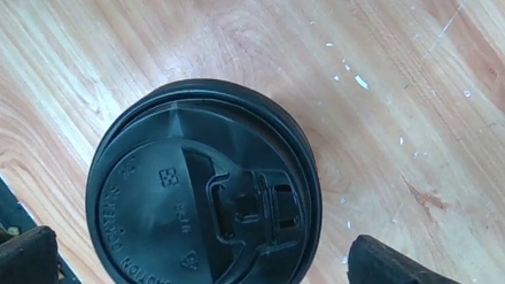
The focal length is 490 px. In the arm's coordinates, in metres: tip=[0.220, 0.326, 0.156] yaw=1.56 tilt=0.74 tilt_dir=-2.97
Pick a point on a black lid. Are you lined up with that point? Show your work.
Black lid: at (203, 185)
Where the gripper would land if lowered vertically: (213, 225)
Error right in the image ~ -0.003 m
Error up in the image ~ 0.013 m
Image right, in the arm's axes = (cos(yaw), sin(yaw)) = (cos(1.56), sin(1.56)) = (0.011, 1.000)
Image up, in the arm's axes = (-sin(yaw), cos(yaw)) = (-1.000, 0.011)
Move = error right * image right + error up * image up = -0.003 * (0.011, 1.000) + 0.013 * (-1.000, 0.011) = (-0.013, -0.003) m
Target = tip + move = (0.220, 0.326) + (-0.013, -0.003) = (0.207, 0.323) m
Length of the move = sqrt((-0.013)**2 + (-0.003)**2) = 0.013 m
Lined up (within 0.02 m)? 0.013 < 0.02, so yes
